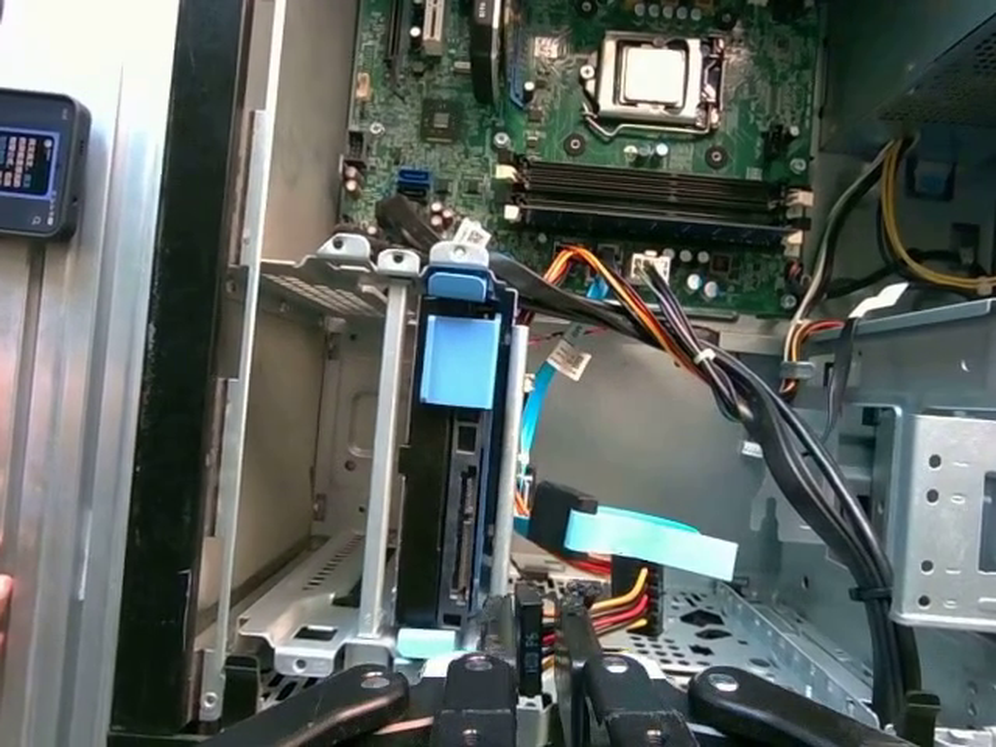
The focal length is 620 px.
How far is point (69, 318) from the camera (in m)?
0.339
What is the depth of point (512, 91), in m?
0.313
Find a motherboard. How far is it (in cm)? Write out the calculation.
Position in the image: (631, 131)
Edges: (350, 141), (810, 160)
Apparent size = sqrt((810 - 350)**2 + (160 - 141)**2) = 460 px
Real size ~ 24.1 cm
Distance = focal length * real size / apparent size = 620 * 24.1 / 460 = 32.5 cm
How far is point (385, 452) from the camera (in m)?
0.183
